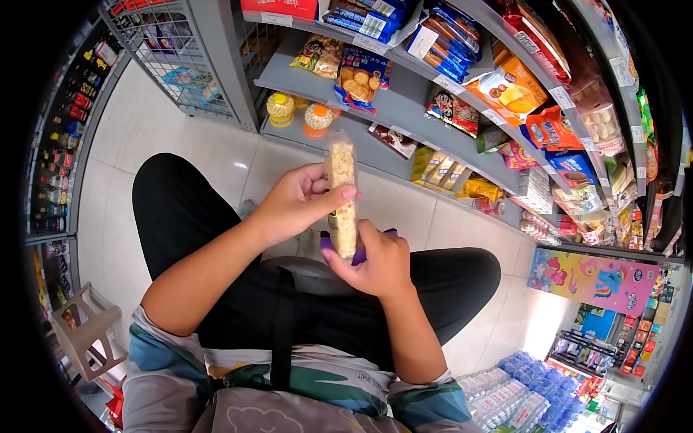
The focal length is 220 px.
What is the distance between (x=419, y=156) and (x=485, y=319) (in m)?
1.111

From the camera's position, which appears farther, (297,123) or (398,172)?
(398,172)

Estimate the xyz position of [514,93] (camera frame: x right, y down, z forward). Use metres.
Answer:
(0.266, -0.218, 0.275)

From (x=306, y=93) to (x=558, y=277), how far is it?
5.984 ft

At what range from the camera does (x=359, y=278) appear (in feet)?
1.005

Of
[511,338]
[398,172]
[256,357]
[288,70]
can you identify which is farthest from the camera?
[511,338]

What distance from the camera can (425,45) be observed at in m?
0.239

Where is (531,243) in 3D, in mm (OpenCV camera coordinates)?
(1263, 195, 1302)

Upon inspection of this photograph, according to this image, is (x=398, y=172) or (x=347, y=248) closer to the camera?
(x=347, y=248)

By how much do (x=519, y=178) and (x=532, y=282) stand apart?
1.163m

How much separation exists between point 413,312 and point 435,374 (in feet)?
0.466

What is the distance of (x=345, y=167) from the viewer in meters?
0.248

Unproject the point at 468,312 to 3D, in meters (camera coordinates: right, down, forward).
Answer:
(0.219, 0.198, 0.393)

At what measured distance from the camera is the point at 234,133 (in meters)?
0.694

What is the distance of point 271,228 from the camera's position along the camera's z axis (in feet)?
0.777

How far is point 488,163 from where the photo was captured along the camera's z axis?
2.037 ft

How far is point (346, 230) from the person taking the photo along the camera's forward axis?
0.280 m

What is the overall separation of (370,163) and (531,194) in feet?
2.073

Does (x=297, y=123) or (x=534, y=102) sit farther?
(x=297, y=123)

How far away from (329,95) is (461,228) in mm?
892

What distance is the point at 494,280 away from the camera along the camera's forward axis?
0.415 metres

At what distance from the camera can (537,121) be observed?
30.8 cm

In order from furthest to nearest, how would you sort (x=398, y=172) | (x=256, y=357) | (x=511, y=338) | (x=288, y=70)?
(x=511, y=338)
(x=398, y=172)
(x=288, y=70)
(x=256, y=357)
